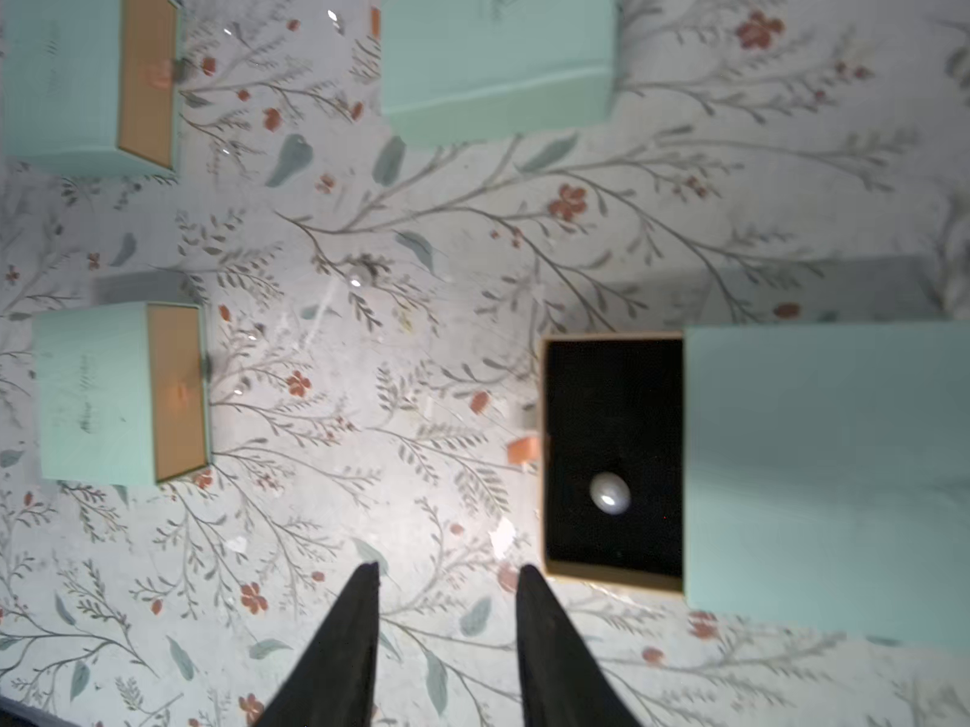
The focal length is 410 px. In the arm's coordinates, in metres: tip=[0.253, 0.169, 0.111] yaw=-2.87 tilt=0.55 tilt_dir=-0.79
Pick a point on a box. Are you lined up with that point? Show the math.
Box: pixel (118, 357)
Spot straight below the gripper: (515, 473)
Offset right in the image ≈ -0.204 m
Offset up in the image ≈ 0.051 m
Image right, in the arm's axes = (cos(yaw), sin(yaw)) = (cos(-2.87), sin(-2.87)) = (-0.963, -0.268)
Image up, in the arm's axes = (-sin(yaw), cos(yaw)) = (0.268, -0.963)
Move = offset right * image right + offset up * image up = -0.204 * (-0.963, -0.268) + 0.051 * (0.268, -0.963) = (0.210, 0.006) m
Target = tip + move = (0.253, 0.169) + (0.210, 0.006) = (0.463, 0.175) m
Distance to move = sqrt(0.210^2 + 0.006^2) = 0.210 m
Lined up (within 0.02 m)? 0.210 >= 0.02, so no
